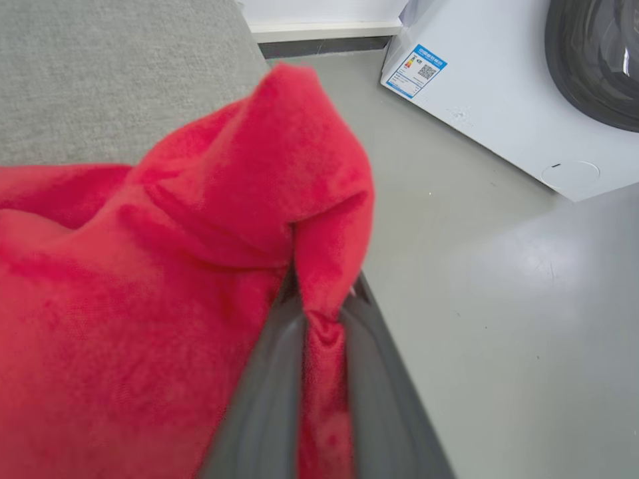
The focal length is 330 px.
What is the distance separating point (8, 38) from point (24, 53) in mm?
10

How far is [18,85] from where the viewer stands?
130 millimetres

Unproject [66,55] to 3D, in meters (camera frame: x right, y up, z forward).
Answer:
(-0.116, 0.085, 0.143)

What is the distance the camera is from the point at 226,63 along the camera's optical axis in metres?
0.19

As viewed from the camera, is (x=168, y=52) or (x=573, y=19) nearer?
(x=168, y=52)

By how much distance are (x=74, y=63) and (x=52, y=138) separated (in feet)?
0.14

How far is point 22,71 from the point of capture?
0.13 metres

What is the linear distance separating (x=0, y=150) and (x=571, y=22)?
2.481 feet

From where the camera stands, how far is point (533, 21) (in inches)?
22.06

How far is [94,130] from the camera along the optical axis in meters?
0.14

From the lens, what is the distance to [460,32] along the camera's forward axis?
0.61m

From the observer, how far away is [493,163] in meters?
0.71

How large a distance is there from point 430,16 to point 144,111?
645 mm

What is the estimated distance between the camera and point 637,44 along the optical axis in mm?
444

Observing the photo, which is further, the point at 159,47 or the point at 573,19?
the point at 573,19

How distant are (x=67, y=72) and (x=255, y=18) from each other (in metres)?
0.44

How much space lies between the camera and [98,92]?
0.472ft

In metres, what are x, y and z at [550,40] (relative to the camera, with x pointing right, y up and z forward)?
(0.416, 0.359, 0.561)

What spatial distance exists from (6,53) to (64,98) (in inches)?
1.24

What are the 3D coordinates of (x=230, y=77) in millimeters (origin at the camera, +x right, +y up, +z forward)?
(-52, 96, 189)
